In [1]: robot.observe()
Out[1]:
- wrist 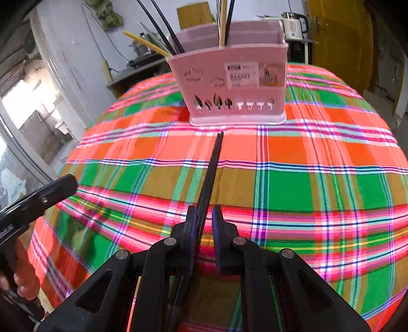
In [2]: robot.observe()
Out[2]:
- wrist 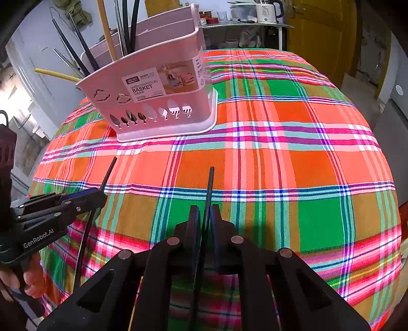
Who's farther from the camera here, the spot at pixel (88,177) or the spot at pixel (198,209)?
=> The spot at pixel (88,177).
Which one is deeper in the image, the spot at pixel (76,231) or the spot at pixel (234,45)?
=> The spot at pixel (234,45).
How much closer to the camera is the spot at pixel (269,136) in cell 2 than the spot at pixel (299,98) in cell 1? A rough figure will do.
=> 6 centimetres.
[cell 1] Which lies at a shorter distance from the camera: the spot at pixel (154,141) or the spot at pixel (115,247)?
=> The spot at pixel (115,247).
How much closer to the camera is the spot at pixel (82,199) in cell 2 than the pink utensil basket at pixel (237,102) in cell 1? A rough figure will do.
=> 6 centimetres.
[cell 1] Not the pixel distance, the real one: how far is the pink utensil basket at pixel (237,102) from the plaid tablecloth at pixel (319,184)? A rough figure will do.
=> Around 14 centimetres.
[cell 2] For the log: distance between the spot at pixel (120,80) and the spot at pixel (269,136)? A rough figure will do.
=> Around 16 centimetres.
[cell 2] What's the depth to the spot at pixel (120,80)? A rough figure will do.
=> Around 12 centimetres.
